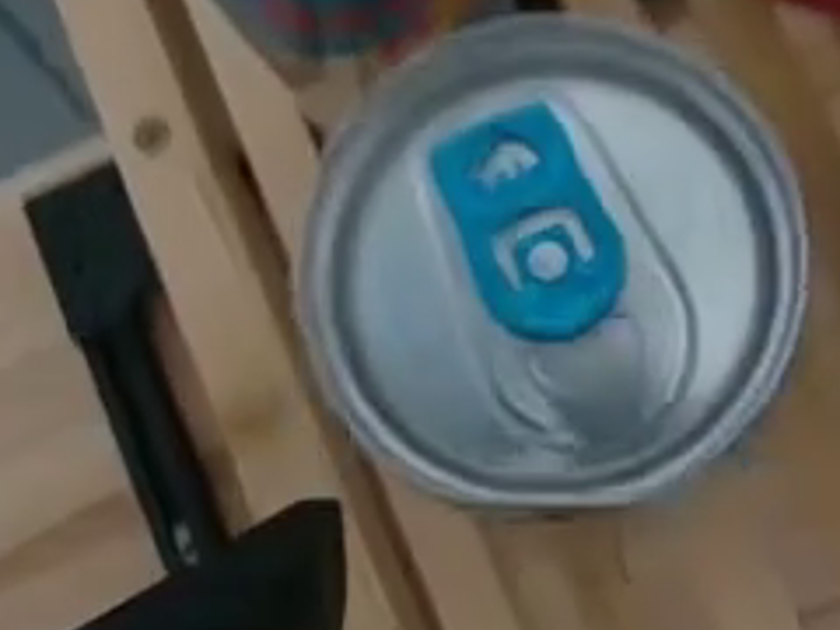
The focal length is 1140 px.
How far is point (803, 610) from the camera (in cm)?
24.1
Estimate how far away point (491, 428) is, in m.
0.12
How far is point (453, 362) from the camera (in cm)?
11.9
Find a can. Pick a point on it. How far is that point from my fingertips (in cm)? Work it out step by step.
Where the fingertips would meet: at (686, 569), depth ≈ 11.0 cm
Can: at (554, 250), depth ≈ 11.5 cm
Forward = object depth - fingertip depth = 11.5 - 11.0 = 0.5 cm
Right of the fingertips ≈ -1.3 cm
Down from the fingertips ≈ -3.1 cm
Total distance = √(forward² + right² + down²) = √(0.5² + (-1.3)² + (-3.1)²) = 3.4 cm
